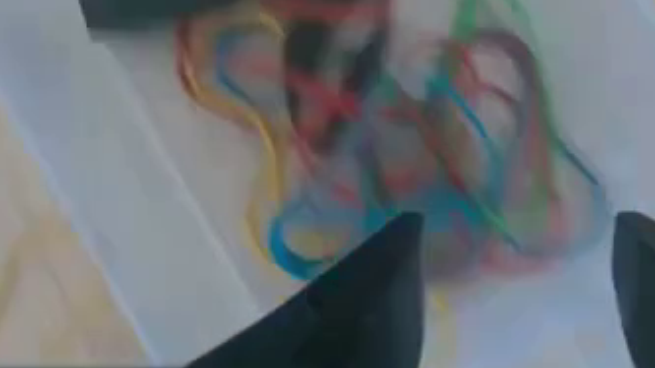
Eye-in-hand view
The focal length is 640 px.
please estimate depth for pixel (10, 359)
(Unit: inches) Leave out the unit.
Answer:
8.8
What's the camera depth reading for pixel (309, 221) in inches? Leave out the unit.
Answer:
8.1
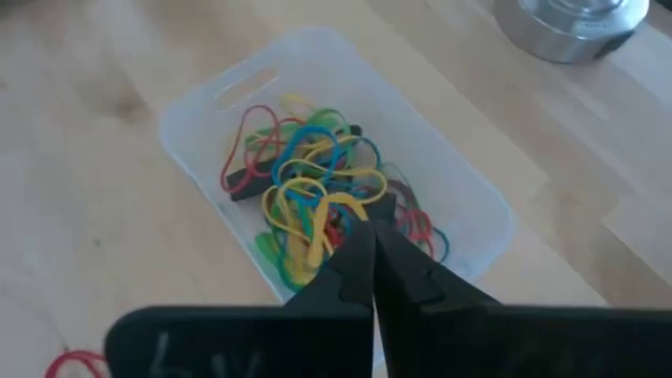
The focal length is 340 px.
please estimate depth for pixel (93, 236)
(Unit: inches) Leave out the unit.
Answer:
10.5
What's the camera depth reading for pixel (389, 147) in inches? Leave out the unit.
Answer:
11.6
